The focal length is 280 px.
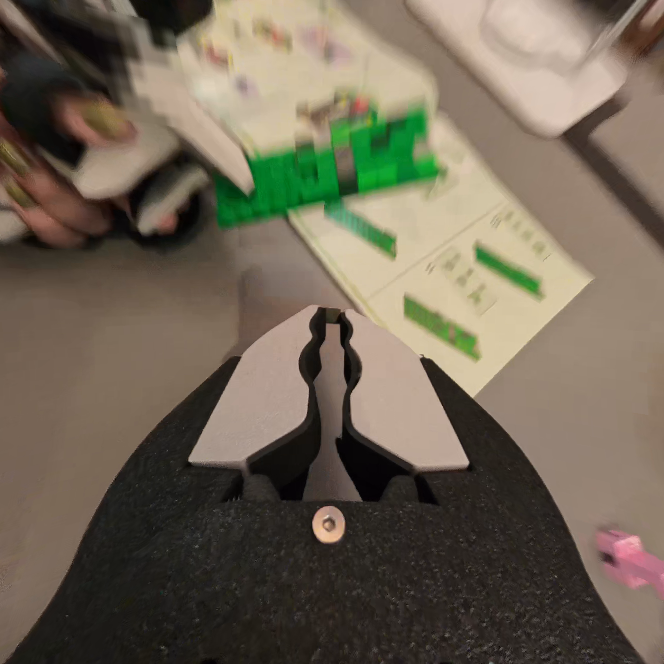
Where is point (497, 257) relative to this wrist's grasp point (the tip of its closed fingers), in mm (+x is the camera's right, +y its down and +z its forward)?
(134, -51, 83)

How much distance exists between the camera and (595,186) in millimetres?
268

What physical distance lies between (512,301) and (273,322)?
0.184 meters

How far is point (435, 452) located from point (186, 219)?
18.9cm

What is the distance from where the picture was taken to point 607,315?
23.1cm

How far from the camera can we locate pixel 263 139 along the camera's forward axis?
8.01 inches

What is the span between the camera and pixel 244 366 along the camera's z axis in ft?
0.296

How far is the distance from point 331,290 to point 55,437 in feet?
0.582

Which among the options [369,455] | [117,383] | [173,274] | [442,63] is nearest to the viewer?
[369,455]

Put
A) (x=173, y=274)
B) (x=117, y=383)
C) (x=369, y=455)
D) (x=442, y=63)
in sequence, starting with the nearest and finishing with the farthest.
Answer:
(x=369, y=455) < (x=117, y=383) < (x=173, y=274) < (x=442, y=63)

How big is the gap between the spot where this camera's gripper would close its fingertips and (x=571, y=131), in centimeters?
34.0

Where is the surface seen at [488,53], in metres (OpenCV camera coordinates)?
(0.160, -0.285, 0.284)

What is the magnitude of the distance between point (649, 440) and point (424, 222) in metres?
0.235

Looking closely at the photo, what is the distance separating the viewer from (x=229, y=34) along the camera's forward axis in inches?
9.40

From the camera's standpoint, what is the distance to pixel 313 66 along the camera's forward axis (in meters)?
0.242

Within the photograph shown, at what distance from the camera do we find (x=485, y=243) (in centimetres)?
22.7

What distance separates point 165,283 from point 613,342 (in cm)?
34.0

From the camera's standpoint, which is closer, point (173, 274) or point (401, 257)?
point (173, 274)

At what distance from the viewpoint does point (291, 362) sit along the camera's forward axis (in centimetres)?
9.1

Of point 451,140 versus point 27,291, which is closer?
point 27,291

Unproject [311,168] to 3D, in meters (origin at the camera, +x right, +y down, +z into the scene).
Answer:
(-0.009, -0.071, 0.120)

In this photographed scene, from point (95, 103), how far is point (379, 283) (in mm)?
167

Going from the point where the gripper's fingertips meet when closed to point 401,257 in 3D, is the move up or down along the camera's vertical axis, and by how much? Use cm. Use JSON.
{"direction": "up", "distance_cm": 4.7}

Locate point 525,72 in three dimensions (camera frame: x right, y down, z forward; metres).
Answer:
(0.199, -0.267, 0.286)

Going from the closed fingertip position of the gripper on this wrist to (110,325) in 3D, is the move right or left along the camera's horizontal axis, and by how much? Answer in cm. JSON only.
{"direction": "left", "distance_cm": 13.4}

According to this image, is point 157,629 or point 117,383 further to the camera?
point 117,383

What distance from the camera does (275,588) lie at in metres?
0.042
